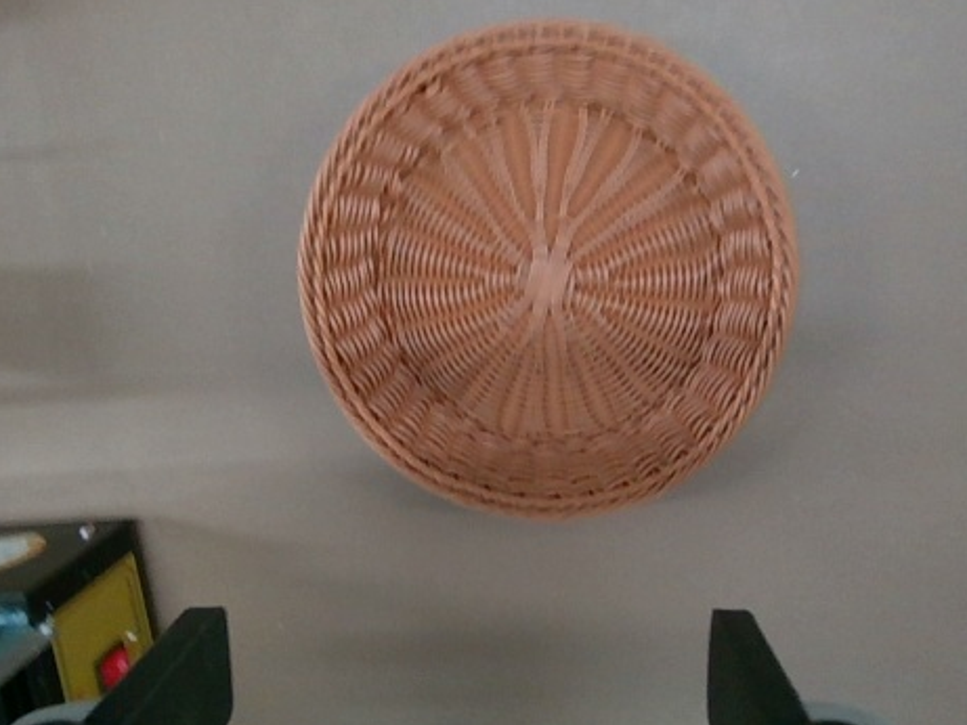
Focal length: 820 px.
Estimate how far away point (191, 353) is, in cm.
55.8
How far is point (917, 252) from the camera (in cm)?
50.9
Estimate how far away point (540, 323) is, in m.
0.523
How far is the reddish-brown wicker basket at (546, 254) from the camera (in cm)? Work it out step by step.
Physical size ~ 28.8 cm
Opposite edges: (309, 328), (787, 209)
Size in the image = sqrt((787 - 309)**2 + (328 - 209)**2) = 493 px
Distance from the camera = focal length * physical size / size in the image = 820 * 28.8 / 493 = 47.9 cm
